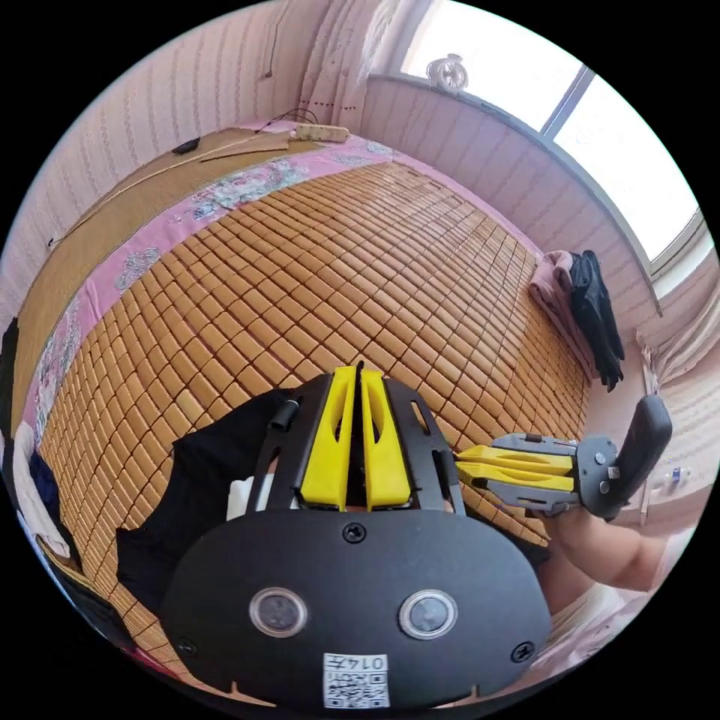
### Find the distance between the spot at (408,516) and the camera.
1.9 in

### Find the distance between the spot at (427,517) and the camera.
1.9 in

